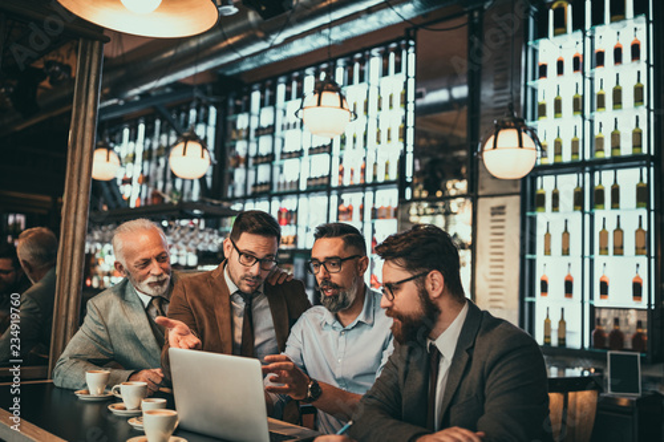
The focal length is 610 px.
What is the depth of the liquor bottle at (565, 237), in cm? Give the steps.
Opposite edges: (566, 219), (565, 255)
Actual size ≈ 29.5 cm
Size in pixels = √((566 - 565)² + (255 - 219)²) = 36 px
Depth = focal length · actual size / size in pixels = 610 · 29.5 / 36 = 499.9 cm
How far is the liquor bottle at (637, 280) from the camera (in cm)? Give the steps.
Opposite edges: (637, 264), (637, 301)
Actual size ≈ 28.2 cm
Size in pixels = 301 - 264 = 37 px
Depth = focal length · actual size / size in pixels = 610 · 28.2 / 37 = 464.9 cm
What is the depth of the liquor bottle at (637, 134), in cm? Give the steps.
Opposite edges: (637, 115), (637, 153)
Actual size ≈ 28.8 cm
Size in pixels = 153 - 115 = 38 px
Depth = focal length · actual size / size in pixels = 610 · 28.8 / 38 = 462.3 cm
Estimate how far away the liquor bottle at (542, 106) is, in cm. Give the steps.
Opposite edges: (543, 89), (543, 118)
Actual size ≈ 23.9 cm
Size in pixels = 118 - 89 = 29 px
Depth = focal length · actual size / size in pixels = 610 · 23.9 / 29 = 502.7 cm
